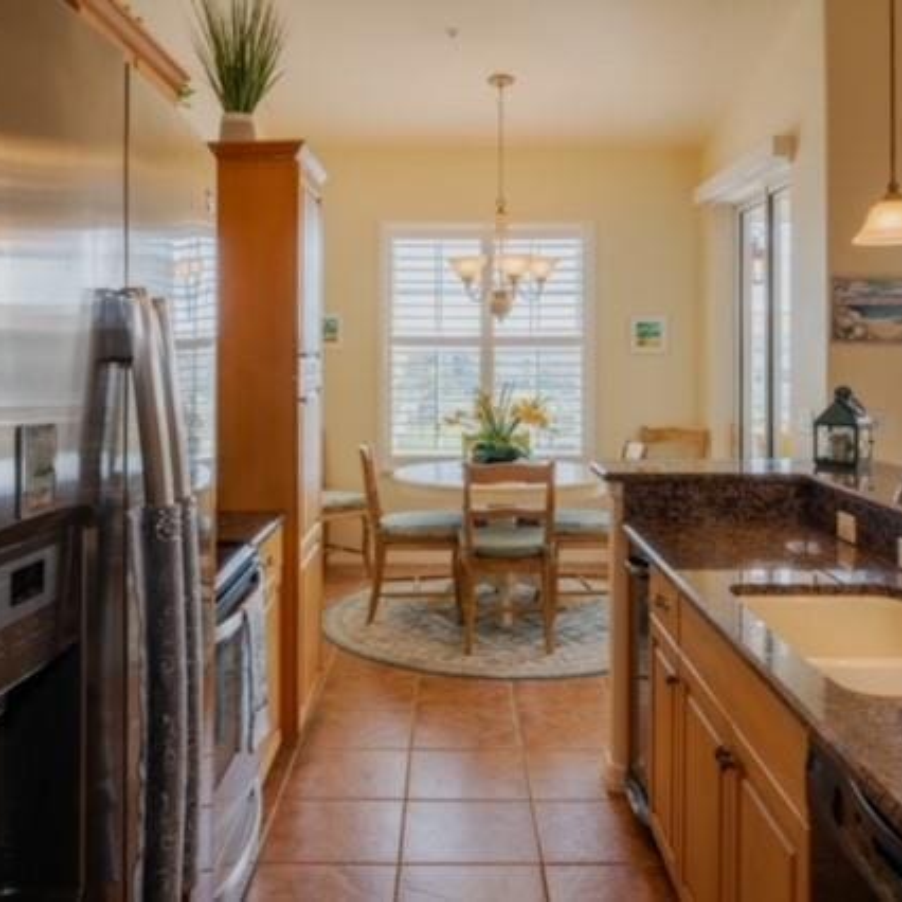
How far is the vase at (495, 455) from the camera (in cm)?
525.8
